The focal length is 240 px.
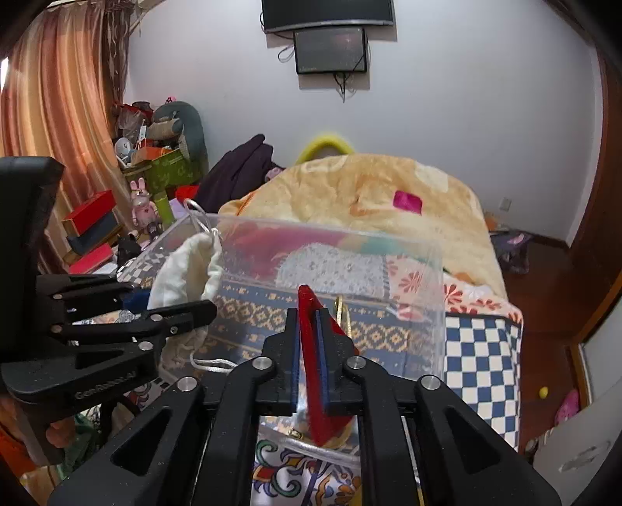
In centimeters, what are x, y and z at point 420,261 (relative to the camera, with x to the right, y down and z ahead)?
(9.7, 0.2, 18.2)

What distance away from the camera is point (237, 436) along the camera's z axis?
0.05 metres

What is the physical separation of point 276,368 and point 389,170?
2.299ft

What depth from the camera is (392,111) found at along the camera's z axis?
1.14m

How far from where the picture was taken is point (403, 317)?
8.11 inches

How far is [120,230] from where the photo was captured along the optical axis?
3.088 feet

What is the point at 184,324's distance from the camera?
12.6 centimetres

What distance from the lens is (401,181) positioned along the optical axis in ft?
2.08

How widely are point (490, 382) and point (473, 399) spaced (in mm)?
24

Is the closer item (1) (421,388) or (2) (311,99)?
(1) (421,388)

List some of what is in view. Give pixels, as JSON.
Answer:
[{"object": "flat red pouch", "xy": [311, 350]}]

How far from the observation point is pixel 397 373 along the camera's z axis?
0.550ft

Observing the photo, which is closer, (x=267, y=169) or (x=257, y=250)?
(x=257, y=250)

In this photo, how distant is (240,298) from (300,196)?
510mm

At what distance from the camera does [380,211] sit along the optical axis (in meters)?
0.57

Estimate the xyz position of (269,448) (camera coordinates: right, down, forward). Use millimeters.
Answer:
(-25, 137, 132)

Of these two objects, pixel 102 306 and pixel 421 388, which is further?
pixel 102 306

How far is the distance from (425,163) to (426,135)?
0.18 meters
